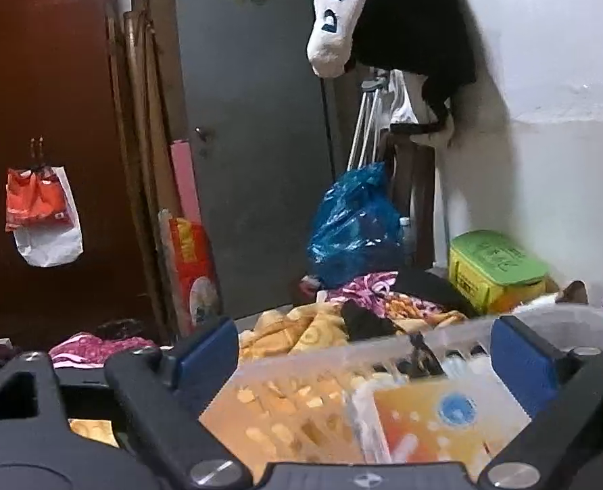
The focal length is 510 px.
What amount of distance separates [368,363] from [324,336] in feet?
2.788

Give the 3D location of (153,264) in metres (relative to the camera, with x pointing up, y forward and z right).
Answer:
(-0.103, 2.421, -0.736)

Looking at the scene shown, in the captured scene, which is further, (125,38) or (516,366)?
(125,38)

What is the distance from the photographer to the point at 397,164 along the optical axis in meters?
1.766

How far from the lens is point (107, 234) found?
2.227m

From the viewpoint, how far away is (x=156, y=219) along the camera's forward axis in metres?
2.494

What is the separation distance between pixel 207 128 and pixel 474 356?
2.434 metres

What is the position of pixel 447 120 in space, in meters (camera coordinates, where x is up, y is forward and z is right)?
(0.358, 1.378, 0.419)

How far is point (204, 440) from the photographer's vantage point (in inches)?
2.75

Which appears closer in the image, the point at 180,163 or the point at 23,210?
the point at 23,210

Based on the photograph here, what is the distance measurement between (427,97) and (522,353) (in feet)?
4.290

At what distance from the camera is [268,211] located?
2.722 meters

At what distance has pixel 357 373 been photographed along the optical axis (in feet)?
0.950

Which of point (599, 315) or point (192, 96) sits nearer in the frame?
point (599, 315)

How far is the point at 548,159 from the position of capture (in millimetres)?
1071

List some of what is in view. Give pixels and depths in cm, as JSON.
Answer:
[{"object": "green lidded box", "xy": [494, 270], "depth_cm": 115.2}, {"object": "dark wardrobe", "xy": [31, 67], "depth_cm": 198.2}]

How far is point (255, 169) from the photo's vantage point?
266.6 cm

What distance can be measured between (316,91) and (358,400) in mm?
2617
